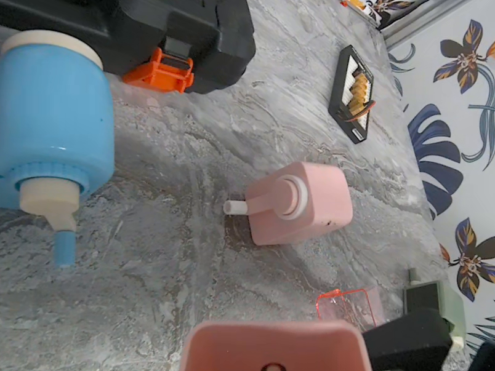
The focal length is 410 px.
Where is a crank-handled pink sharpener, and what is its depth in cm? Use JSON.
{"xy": [297, 205], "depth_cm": 33.4}
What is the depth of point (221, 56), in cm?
31.9
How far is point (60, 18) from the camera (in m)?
0.245
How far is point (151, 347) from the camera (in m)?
0.281
